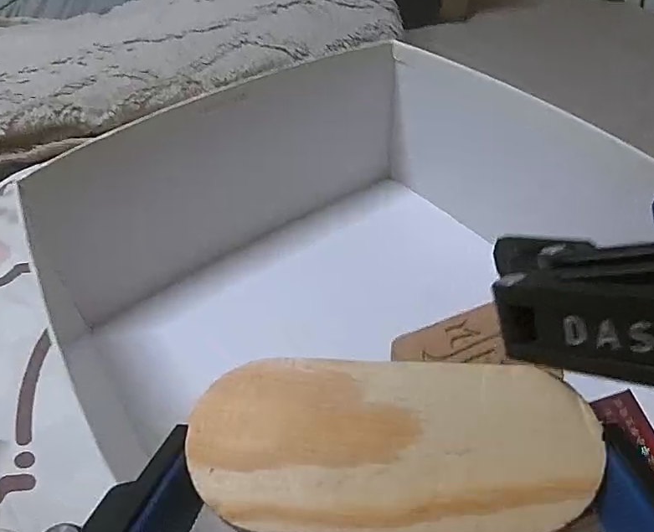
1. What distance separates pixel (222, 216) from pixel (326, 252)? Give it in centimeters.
About 7.4 cm.
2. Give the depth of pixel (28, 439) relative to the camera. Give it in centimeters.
It's about 24.9 cm away.
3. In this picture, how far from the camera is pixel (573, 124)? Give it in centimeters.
Around 24.4 cm.
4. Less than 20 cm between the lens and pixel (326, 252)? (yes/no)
No.
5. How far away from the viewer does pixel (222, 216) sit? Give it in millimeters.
Somewhere near 331 mm.
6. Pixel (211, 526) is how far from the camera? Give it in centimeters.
The camera is 21.6 cm from pixel (211, 526).
